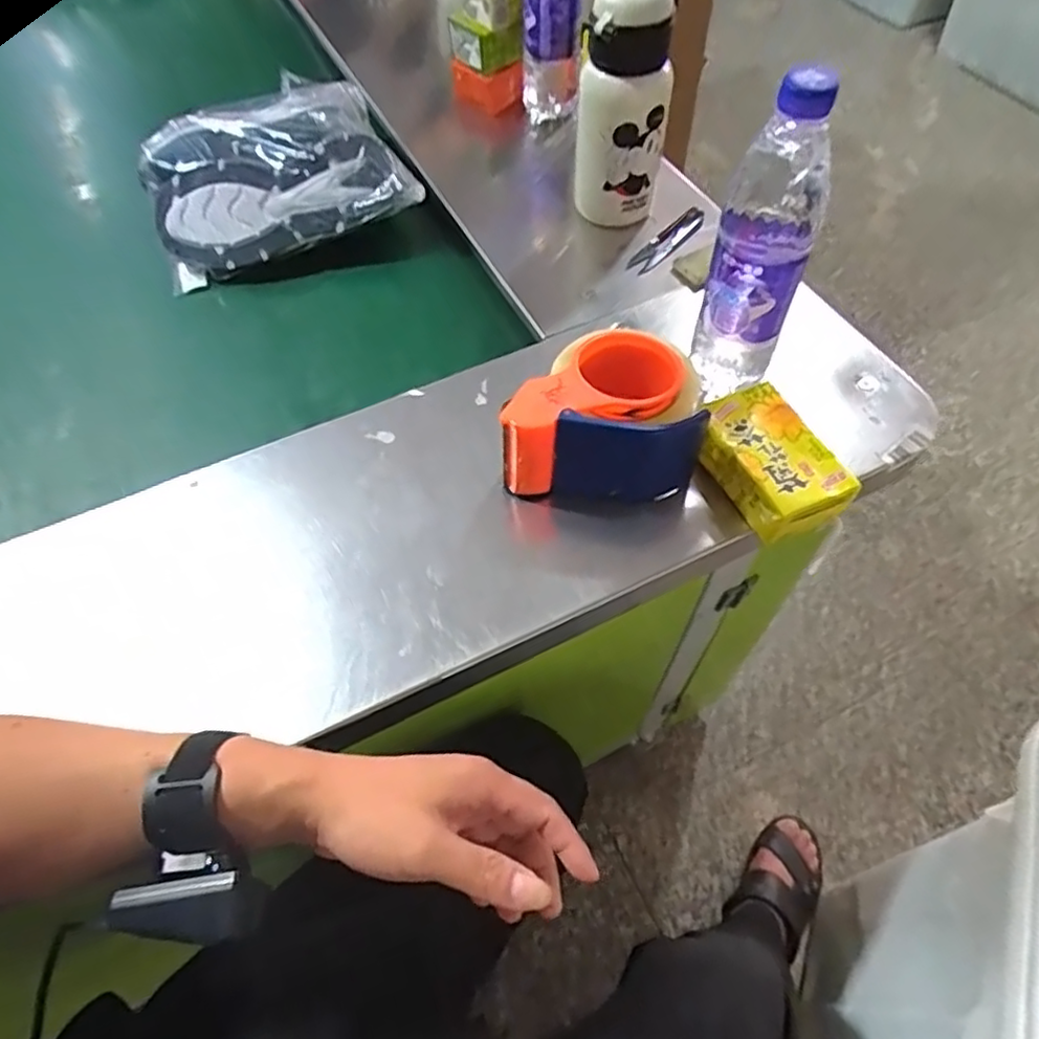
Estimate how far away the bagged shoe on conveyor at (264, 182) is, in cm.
67.4
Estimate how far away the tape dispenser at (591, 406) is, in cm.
49.7
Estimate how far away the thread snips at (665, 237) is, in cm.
65.8
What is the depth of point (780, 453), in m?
0.461
